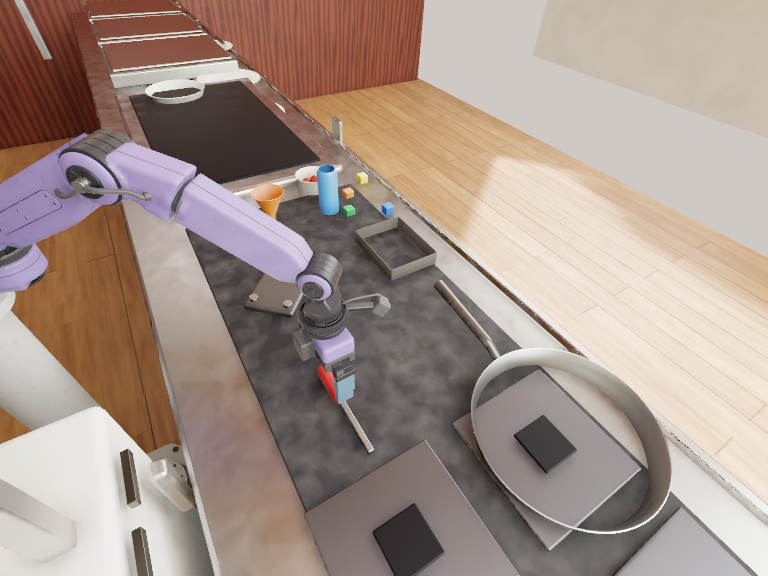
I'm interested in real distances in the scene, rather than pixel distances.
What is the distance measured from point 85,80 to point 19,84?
409 mm

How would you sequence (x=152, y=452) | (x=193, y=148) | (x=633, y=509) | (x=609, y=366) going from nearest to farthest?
(x=633, y=509)
(x=193, y=148)
(x=152, y=452)
(x=609, y=366)

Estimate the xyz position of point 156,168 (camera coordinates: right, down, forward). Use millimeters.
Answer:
(-245, -129, 424)

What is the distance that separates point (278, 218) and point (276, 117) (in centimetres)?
61.9

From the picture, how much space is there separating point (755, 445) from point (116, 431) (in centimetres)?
214.3

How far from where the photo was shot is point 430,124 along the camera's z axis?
12.101 feet

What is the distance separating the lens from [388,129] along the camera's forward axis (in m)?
3.57

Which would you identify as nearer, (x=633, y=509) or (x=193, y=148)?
(x=633, y=509)

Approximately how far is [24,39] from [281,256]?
3712 mm

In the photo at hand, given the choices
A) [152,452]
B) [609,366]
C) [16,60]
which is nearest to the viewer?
[152,452]

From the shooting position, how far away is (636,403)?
662 mm

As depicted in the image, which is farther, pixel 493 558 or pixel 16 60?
pixel 16 60

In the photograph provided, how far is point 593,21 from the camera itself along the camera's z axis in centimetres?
470.2

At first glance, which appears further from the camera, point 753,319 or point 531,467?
point 753,319

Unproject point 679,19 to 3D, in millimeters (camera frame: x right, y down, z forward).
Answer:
(3007, -2732, 4007)

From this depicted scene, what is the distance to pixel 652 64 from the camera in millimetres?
4342

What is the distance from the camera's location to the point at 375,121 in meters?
3.69

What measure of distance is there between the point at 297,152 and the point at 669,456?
1197 millimetres

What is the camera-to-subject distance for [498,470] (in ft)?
1.94

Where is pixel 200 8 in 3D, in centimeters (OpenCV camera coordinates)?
(-146.8, -223.6, 315.1)

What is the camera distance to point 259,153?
125.4 cm

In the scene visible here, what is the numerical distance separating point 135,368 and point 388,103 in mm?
3416

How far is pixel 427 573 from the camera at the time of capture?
1.635ft
